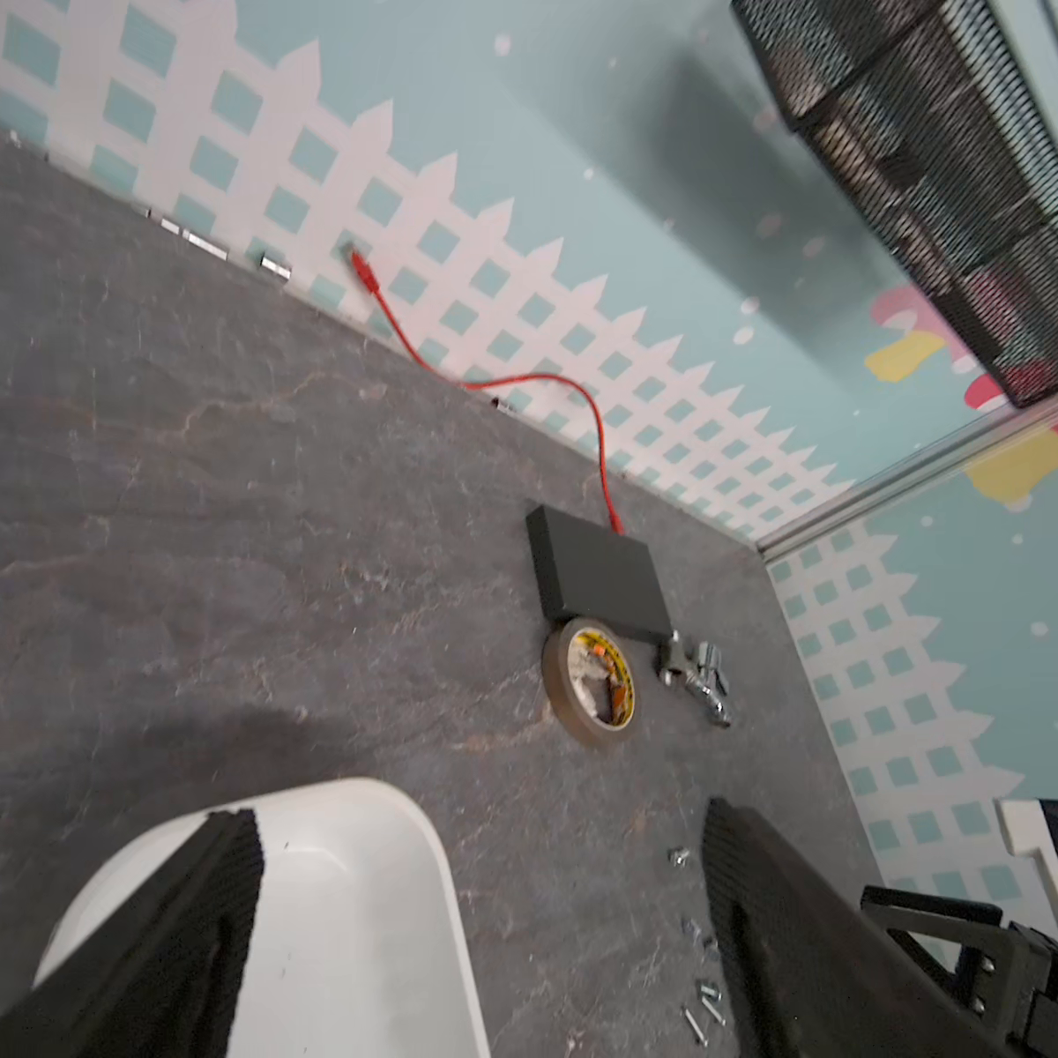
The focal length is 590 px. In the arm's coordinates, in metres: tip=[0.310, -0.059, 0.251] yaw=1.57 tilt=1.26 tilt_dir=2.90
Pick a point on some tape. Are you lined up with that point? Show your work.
Tape: pixel (585, 666)
Where the gripper would land, going straight down: (125, 972)
Offset right in the image ≈ 0.289 m
Offset up in the image ≈ 0.211 m
Image right, in the arm's axes = (cos(yaw), sin(yaw)) = (cos(1.57), sin(1.57)) = (0.001, 1.000)
Image up, in the arm's axes = (-sin(yaw), cos(yaw)) = (-1.000, 0.001)
Move = offset right × image right + offset up × image up = 0.289 × (0.001, 1.000) + 0.211 × (-1.000, 0.001) = (-0.211, 0.289) m
Target = tip + move = (0.310, -0.059) + (-0.211, 0.289) = (0.099, 0.230) m
Distance to move = √((-0.211)² + 0.289²) = 0.358 m
Lined up (within 0.02 m)? 0.358 ≥ 0.02, so no
